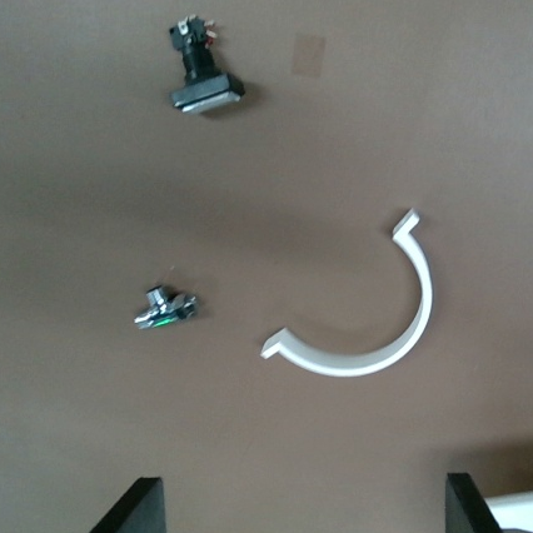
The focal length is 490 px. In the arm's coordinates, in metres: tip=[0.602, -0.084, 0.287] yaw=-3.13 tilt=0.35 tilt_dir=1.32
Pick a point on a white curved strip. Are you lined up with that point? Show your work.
White curved strip: at (318, 360)
Where the gripper would land: (357, 235)
Error right in the picture: about -0.037 m
Error up in the picture: about -0.124 m
Picture right, in the arm's axes = (cos(yaw), sin(yaw)) = (cos(-3.13), sin(-3.13)) = (-1.000, -0.012)
Picture up, in the arm's axes = (-sin(yaw), cos(yaw)) = (0.012, -1.000)
Move = error right * picture right + error up * picture up = -0.037 * (-1.000, -0.012) + (-0.124) * (0.012, -1.000) = (0.036, 0.124) m
New position = tip + move = (0.602, -0.084) + (0.036, 0.124) = (0.638, 0.040) m
Length of the move = sqrt(0.036^2 + 0.124^2) = 0.129 m
Lined up (within 0.02 m)? 0.129 >= 0.02, so no
